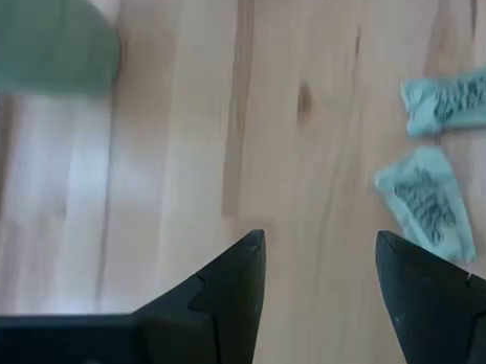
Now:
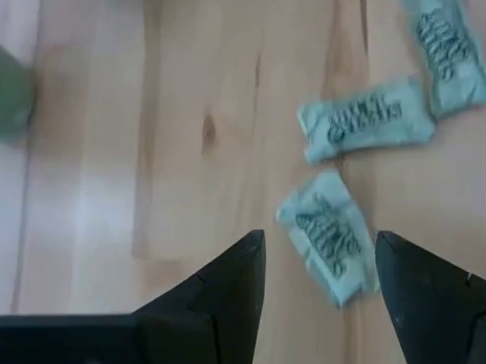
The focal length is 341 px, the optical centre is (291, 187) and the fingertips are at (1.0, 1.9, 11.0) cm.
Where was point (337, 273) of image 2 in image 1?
[435, 241]
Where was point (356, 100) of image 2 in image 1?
[466, 81]
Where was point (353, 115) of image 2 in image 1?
[462, 95]
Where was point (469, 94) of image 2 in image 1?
out of view
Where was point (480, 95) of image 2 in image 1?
out of view
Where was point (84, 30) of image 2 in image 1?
out of view
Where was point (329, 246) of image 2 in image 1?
[428, 216]
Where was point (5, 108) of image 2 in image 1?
[96, 67]
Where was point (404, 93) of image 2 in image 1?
out of view
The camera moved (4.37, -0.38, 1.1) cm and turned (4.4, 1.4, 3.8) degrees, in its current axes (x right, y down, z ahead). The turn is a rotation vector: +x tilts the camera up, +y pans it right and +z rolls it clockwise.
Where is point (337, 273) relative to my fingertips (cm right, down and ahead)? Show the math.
In image 1: (435, 241)
Lens distortion: small
Corrected for the turn = (435, 241) rotated by (-4.4, -1.4, -3.8) degrees = (431, 258)
Shift in x = 431 − 337 = 94 px
Pixels from centre = 431 − 291 = 140 px
Depth = (focal length × move right − pixels from centre × move ahead) ÷ shift = (341 × 4.37 − 140 × 1.1) ÷ 94 = (1490.17 − 154) ÷ 94 = 1336.17 ÷ 94 = 14.2 cm
Right of the camera = (x − centre x) × depth ÷ focal length = (337 − 291) × 14.2 ÷ 341 = 1.9 cm
Down from the camera = (y − centre y) × depth ÷ focal length = (273 − 187) × 14.2 ÷ 341 = 3.6 cm
From the fingertips = (right, down, depth) − fingertips = (1.9, 3.6, 14.2) − (1.0, 1.9, 11.0) = (0.9, 1.7, 3.2) cm
Is that point where the fingertips would close? no
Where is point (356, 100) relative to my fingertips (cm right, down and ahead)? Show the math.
In image 1: (466, 81)
Lens distortion: small
Corrected for the turn = (466, 81) rotated by (-4.4, -1.4, -3.8) degrees = (446, 100)
Shift in x = 446 − 356 = 90 px
Pixels from centre = 446 − 291 = 155 px
Depth = (focal length × move right − pixels from centre × move ahead) ÷ shift = (341 × 4.37 − 155 × 1.1) ÷ 90 = (1490.17 − 170.5) ÷ 90 = 1319.67 ÷ 90 = 14.7 cm
Right of the camera = (x − centre x) × depth ÷ focal length = (356 − 291) × 14.7 ÷ 341 = 2.8 cm
Down from the camera = (y − centre y) × depth ÷ focal length = (100 − 187) × 14.7 ÷ 341 = -3.8 cm
From the fingertips = (right, down, depth) − fingertips = (2.8, -3.8, 14.7) − (1.0, 1.9, 11.0) = (1.8, -5.7, 3.7) cm
Is that point where the fingertips would close? no
